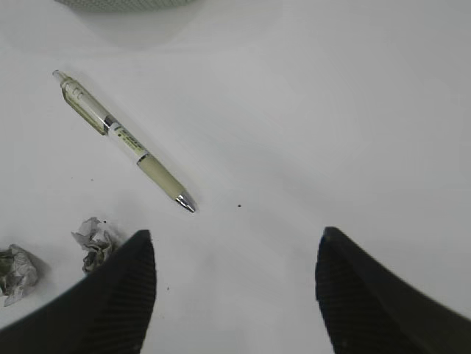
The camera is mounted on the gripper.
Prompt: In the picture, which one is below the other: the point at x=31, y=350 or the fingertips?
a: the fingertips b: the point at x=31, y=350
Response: b

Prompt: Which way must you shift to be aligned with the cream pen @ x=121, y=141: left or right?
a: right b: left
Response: b

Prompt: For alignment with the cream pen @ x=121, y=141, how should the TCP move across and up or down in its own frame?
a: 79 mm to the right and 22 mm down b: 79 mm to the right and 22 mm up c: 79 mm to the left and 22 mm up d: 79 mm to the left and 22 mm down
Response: d

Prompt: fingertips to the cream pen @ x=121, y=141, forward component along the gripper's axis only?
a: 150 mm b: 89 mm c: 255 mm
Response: a

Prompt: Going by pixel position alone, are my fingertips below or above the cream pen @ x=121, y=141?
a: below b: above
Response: a

